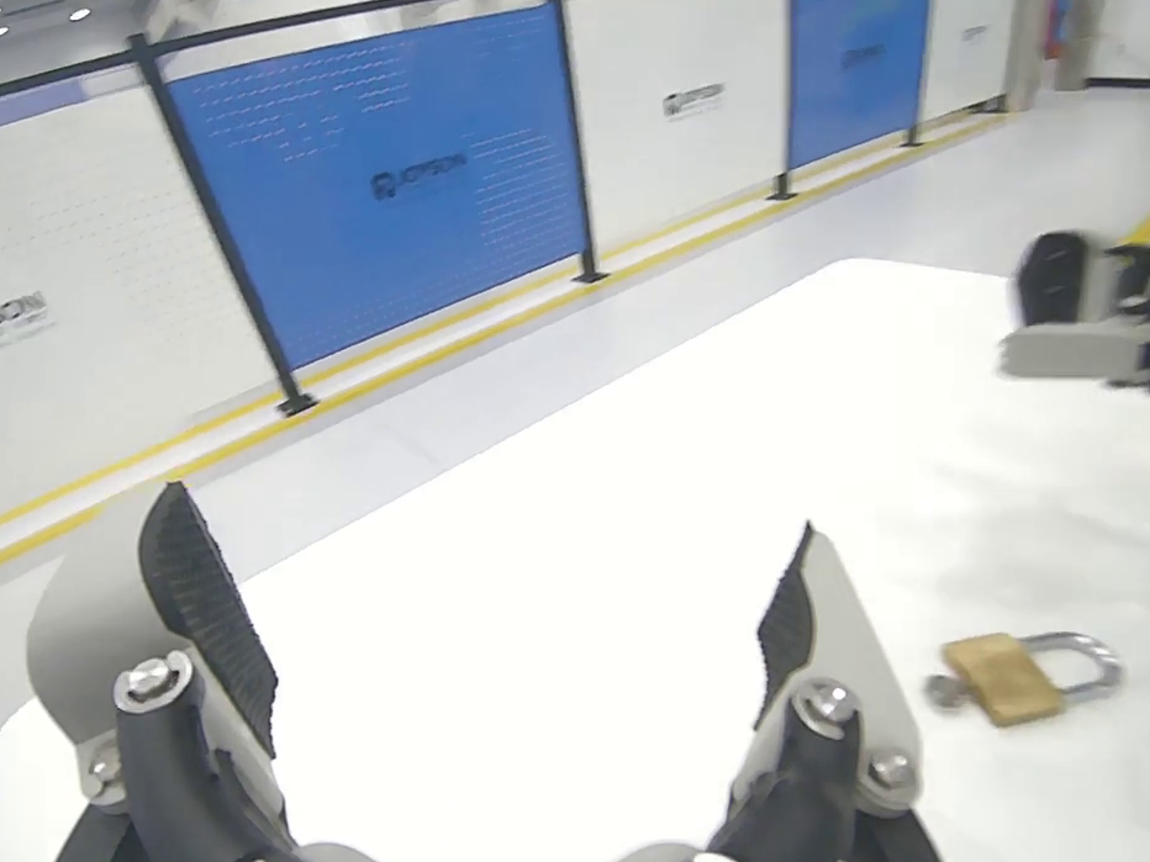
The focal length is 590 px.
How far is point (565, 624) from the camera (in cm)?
35.7
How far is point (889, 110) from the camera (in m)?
3.305
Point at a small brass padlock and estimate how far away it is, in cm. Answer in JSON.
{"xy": [995, 667], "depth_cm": 27.1}
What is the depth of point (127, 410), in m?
1.886
